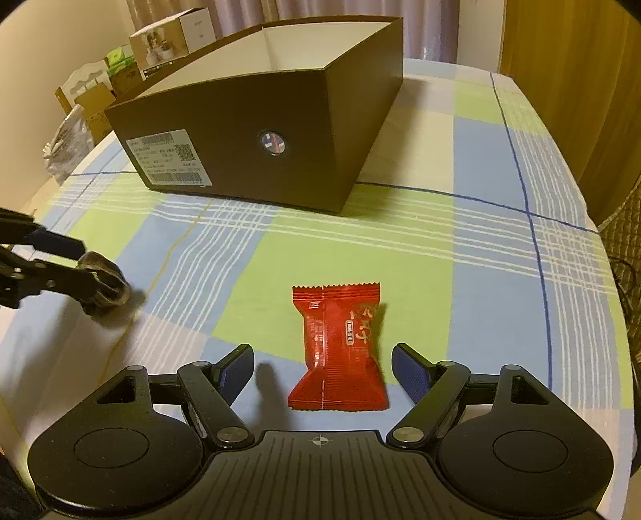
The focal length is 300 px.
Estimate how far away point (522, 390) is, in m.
0.072
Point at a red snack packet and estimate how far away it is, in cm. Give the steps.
Position in the image: (339, 348)
Endpoints: (332, 286), (338, 411)
Size in the image = √((338 − 332)² + (411 − 286)²) = 125 px
Actual size ≈ 6.2 cm
Distance = focal length × actual size ÷ size in the image = 300 × 6.2 ÷ 125 = 14.9 cm
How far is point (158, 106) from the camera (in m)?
0.192
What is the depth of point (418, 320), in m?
0.177
